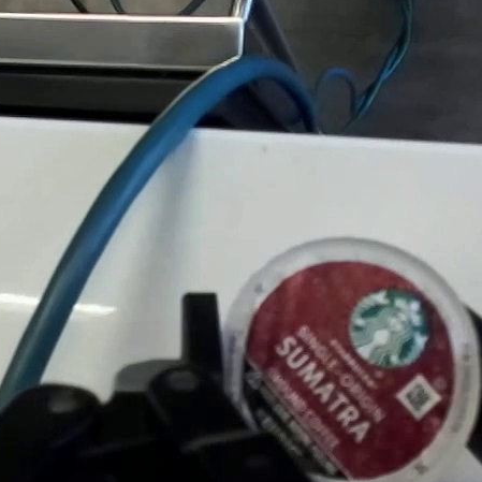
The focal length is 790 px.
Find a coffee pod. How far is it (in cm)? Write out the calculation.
Location: (354, 374)
Edge pixels: (261, 268), (455, 454)
Apparent size = √((455 - 261)² + (454 - 268)²) = 269 px
Real size ≈ 4.8 cm
Distance = focal length × real size / apparent size = 790 × 4.8 / 269 = 14.1 cm
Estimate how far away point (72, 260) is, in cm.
19.7
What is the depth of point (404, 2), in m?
1.06
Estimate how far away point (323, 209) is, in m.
0.21
